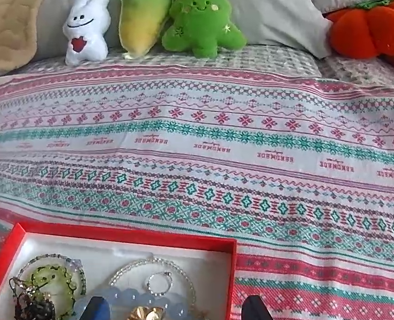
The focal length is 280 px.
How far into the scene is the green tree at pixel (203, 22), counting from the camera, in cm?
51.7 cm.
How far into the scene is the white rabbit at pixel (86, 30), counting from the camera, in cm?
56.2 cm.
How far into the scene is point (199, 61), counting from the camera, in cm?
52.3 cm.
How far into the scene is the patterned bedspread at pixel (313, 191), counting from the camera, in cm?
27.4 cm.
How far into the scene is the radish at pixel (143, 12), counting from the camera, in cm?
53.4 cm.
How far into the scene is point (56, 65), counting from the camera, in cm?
62.9 cm.
